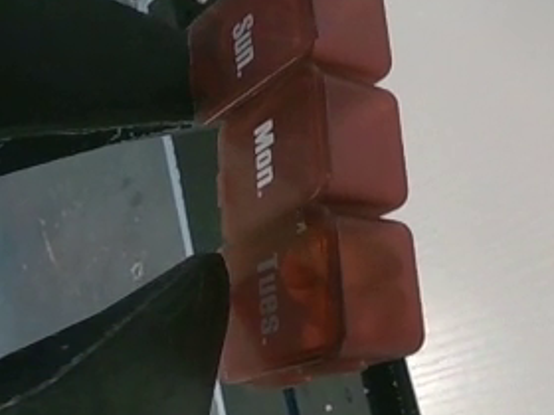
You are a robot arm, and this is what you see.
**Give me the depth of the point at (541, 113). [inches]**
About 13.0in

**How far off is the point at (272, 161) from whoever took this picture, in inches?**
About 6.0in

**Say which is more distant from the camera: the point at (545, 119) or the point at (305, 295).**
The point at (545, 119)

**What's the depth to the point at (2, 340), in inches?**
About 29.3in

